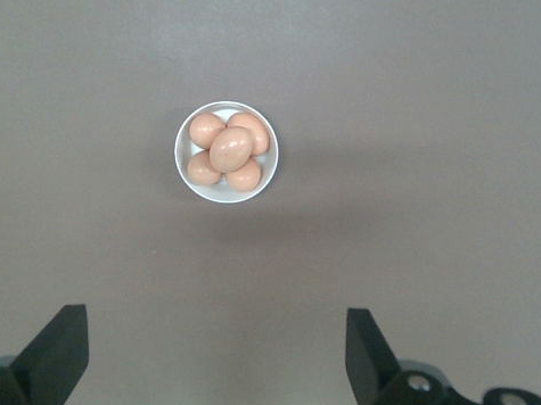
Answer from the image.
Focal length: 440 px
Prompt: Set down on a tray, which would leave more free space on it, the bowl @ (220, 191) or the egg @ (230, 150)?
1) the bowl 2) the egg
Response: 2) the egg

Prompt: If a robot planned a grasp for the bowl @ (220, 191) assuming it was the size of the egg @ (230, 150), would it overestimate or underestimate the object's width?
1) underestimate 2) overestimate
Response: 1) underestimate

